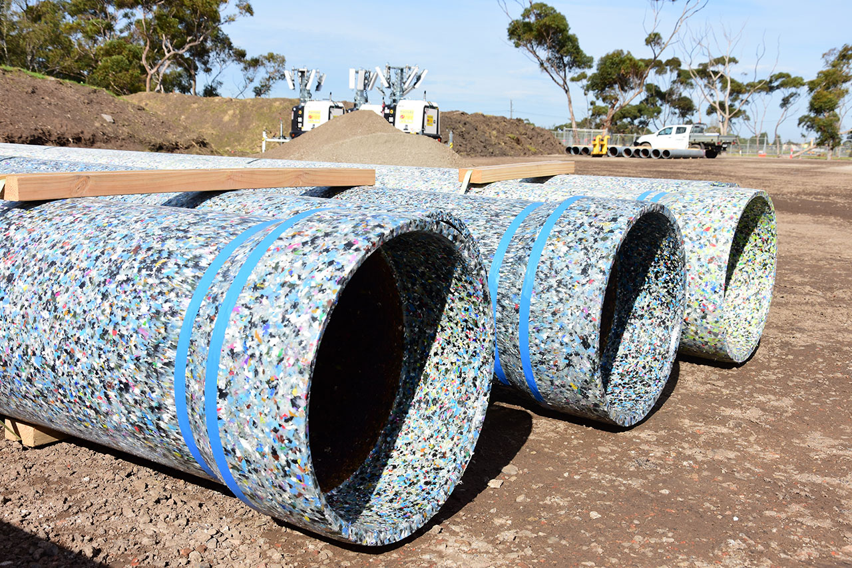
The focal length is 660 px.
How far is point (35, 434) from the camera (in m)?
3.320
